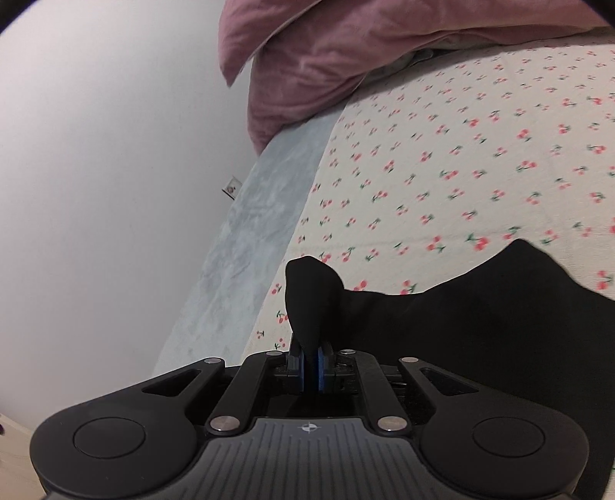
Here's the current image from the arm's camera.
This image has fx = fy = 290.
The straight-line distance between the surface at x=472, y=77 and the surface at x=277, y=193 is 346 mm.
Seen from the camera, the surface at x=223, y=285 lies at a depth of 414 mm.
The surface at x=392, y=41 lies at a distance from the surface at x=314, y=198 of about 280 mm.
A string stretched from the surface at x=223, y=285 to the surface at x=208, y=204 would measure 810 mm.
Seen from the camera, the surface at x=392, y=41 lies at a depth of 310 mm.
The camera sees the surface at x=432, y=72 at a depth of 328 mm.
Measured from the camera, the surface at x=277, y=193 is 442 mm away.
